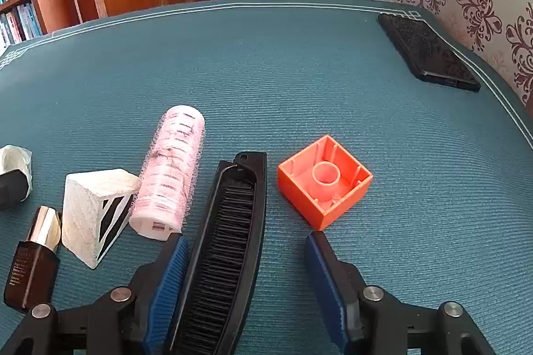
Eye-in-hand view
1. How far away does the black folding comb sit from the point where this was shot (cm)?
It's 11.0 cm away.
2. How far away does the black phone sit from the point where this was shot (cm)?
It's 23.0 cm away.
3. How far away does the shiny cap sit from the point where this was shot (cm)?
It's 11.8 cm away.
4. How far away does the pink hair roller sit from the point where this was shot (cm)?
It's 12.5 cm away.
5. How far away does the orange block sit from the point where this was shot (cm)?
It's 12.6 cm away.
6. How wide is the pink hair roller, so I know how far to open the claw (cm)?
Roughly 2.7 cm.
